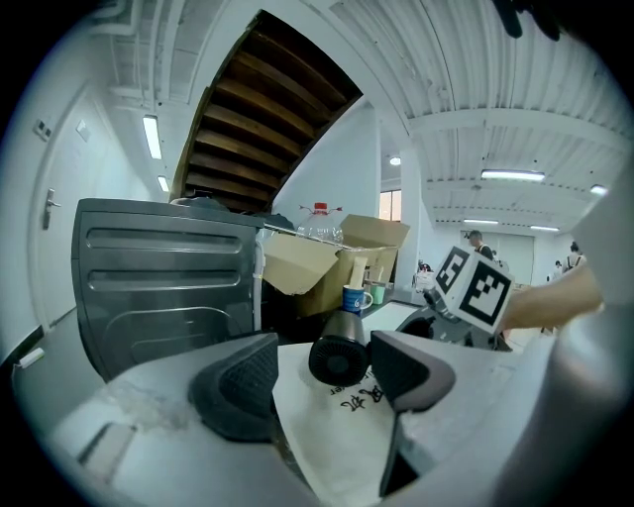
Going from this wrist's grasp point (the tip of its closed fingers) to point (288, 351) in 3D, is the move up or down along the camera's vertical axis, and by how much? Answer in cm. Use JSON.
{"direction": "down", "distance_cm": 11.7}

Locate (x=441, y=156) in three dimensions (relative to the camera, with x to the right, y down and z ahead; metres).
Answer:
(2.007, -1.691, 1.819)

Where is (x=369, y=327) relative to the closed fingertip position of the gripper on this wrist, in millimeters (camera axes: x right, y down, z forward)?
(139, 163, 318)

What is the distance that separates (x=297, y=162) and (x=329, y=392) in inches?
81.71

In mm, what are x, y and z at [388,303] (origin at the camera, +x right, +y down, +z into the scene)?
(331, 226, 683)

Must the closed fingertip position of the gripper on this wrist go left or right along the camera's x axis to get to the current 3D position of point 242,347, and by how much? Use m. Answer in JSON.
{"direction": "left", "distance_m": 0.048}

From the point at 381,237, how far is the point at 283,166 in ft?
5.062

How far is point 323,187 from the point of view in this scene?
1.570 meters

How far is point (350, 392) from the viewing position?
166mm

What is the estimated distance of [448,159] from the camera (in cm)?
181.6

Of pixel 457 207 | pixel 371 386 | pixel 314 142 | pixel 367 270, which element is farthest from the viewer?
pixel 457 207

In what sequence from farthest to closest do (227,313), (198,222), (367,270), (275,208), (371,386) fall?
(275,208), (367,270), (227,313), (198,222), (371,386)

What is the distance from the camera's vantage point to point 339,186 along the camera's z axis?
142.9cm

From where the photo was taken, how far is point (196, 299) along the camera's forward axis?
0.318 m

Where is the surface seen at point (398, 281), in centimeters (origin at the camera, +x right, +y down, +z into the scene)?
(98.8, 30.9, 177.8)

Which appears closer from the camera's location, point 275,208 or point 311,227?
point 311,227

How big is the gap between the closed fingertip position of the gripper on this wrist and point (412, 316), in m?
0.171

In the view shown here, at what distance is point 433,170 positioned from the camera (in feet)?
7.392

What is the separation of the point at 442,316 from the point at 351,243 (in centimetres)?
97.3

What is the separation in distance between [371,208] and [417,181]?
1070 millimetres

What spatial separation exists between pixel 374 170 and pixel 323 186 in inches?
23.67

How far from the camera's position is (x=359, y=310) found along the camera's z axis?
492mm

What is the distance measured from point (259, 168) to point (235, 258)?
1781mm

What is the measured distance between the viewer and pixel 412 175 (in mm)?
1653

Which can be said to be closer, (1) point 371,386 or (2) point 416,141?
(1) point 371,386

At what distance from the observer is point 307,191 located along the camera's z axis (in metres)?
1.742
